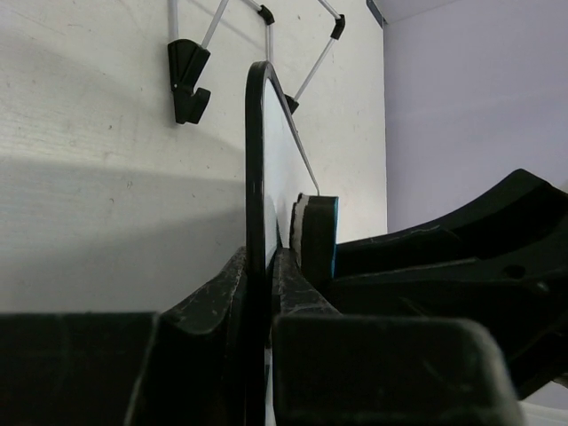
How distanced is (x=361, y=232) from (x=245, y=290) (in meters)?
0.600

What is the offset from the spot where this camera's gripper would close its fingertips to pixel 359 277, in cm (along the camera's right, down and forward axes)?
(4.2, 1.0, 0.4)

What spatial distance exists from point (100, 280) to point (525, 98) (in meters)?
0.834

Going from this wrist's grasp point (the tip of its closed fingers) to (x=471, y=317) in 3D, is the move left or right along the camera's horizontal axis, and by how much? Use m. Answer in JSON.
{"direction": "right", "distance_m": 0.088}

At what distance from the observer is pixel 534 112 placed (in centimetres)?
69.6

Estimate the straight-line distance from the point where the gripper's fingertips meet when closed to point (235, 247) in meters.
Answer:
0.231

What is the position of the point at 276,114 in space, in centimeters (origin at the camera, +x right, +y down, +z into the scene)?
(0.0, -4.2, 14.3)

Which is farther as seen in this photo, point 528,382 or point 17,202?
point 17,202

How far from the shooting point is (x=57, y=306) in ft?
0.754

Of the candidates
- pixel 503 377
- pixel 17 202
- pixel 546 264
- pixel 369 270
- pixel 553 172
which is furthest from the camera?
pixel 553 172

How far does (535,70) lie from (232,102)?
678mm

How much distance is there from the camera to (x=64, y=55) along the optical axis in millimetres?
237

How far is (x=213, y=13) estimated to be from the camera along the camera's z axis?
0.356 m

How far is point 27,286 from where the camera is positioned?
21.6 centimetres

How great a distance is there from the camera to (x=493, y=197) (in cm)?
17.7

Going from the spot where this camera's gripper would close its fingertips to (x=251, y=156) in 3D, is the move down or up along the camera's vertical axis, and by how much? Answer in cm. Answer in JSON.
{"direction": "up", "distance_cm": 3.6}

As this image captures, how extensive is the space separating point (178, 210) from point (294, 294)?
244mm

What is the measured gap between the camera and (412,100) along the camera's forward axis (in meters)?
0.830

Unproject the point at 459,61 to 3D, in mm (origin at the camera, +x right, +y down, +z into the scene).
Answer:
(410, -349, 777)

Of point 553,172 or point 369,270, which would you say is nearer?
point 369,270

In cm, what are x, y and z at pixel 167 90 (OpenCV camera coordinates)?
(-9.8, -11.1, 30.7)

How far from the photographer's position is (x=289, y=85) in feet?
1.551

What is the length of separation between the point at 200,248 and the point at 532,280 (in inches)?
10.46

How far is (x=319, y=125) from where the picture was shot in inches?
21.32

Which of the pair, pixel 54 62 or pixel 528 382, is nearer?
pixel 528 382

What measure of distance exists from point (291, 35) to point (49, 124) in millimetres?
361

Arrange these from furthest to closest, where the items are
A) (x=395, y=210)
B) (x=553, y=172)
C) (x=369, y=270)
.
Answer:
(x=395, y=210) > (x=553, y=172) > (x=369, y=270)
